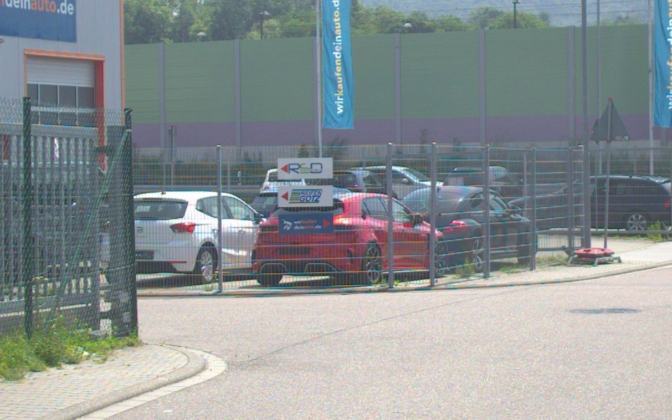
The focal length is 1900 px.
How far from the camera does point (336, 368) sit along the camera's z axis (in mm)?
15146

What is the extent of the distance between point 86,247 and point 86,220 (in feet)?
0.84

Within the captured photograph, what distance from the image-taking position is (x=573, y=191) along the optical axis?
33.8 metres

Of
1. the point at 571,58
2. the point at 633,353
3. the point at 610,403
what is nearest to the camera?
the point at 610,403

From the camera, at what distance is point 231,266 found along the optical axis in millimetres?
29636

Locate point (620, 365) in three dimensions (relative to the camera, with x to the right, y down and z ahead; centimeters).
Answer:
(231, 126, 1541)

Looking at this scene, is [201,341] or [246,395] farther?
[201,341]

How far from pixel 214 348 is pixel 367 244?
10.9 metres

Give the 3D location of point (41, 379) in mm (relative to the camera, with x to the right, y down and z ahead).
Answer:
(-2092, 1198, 13483)

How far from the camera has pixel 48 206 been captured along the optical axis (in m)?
15.6

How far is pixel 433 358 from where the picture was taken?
15.8 meters

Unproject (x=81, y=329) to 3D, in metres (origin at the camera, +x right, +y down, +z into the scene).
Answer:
(-2.11, 0.98, 15.73)

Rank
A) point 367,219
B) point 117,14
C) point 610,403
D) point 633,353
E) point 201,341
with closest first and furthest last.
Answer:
point 610,403 < point 633,353 < point 201,341 < point 367,219 < point 117,14

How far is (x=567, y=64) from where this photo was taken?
251 feet

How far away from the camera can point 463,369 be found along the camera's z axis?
1493cm

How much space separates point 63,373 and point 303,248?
1424 cm

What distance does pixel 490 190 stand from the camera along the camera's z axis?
96.7 ft

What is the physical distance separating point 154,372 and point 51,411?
2.53 metres

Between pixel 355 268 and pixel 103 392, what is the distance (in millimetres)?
14982

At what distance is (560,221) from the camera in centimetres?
3305

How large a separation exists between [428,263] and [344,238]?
8.06 feet

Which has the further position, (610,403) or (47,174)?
(47,174)

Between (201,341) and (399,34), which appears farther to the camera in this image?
(399,34)
